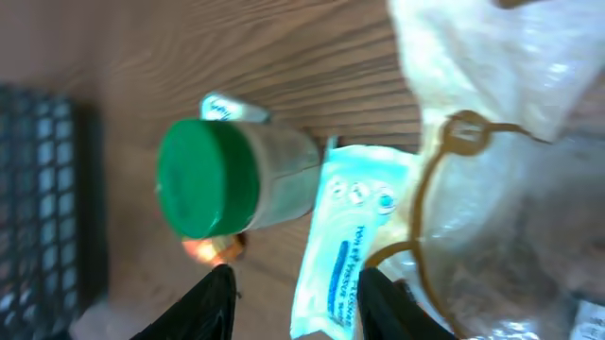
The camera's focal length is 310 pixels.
**Which of the surface at (289, 227) and the surface at (527, 161) is the camera farther from? Tell me briefly.**
The surface at (289, 227) is farther.

**what depth is the surface at (405, 102) at
(in mm) No need to be exact. Tell me briefly.**
About 173 millimetres.

**I want to know how far the surface at (582, 260) is from the camera. (in mm) No need to be exact. Tell me briefly.**
Close to 126 millimetres.

**Where along the depth axis is the surface at (204, 27), counting from the camera (mm)? No need to be exact. Tell me briefly.**
I'd estimate 295 millimetres.

**Quick one: depth of the surface at (120, 85) (mm)? No need to be exact. Tell me briefly.**
I'd say 426 millimetres.

